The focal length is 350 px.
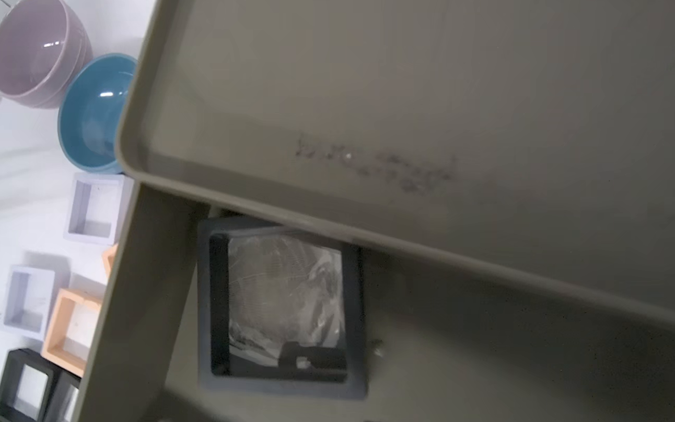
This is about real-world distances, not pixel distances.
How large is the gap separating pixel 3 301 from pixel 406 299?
0.46 metres

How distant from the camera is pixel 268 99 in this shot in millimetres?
107

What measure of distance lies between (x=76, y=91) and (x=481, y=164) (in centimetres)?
40.9

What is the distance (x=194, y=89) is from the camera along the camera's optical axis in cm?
11.1

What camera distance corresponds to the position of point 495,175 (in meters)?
0.10

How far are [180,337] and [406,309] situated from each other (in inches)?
4.14

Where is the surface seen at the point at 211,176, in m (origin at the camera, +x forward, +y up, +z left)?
(0.104, 0.010, 0.039)

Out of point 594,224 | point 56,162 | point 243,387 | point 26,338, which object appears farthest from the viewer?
point 56,162

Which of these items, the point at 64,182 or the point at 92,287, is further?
the point at 64,182

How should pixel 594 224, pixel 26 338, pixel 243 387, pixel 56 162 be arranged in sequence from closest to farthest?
1. pixel 594 224
2. pixel 243 387
3. pixel 26 338
4. pixel 56 162

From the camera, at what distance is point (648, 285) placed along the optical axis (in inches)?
3.54

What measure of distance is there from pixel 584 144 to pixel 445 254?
1.57 inches

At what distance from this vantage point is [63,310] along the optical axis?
0.32 meters

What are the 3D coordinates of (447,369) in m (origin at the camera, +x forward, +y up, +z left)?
(0.143, -0.058, -0.041)

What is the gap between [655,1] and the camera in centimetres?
10.2

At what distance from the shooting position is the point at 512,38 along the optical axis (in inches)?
4.06

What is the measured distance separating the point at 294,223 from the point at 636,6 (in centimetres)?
9.4

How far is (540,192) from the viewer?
0.10 meters

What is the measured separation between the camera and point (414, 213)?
9.7cm

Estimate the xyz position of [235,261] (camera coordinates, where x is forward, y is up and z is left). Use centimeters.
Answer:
(15.7, -2.2, 4.8)

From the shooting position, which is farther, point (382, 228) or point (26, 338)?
point (26, 338)

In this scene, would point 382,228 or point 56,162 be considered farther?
point 56,162

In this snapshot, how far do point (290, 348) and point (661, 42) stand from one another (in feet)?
0.45
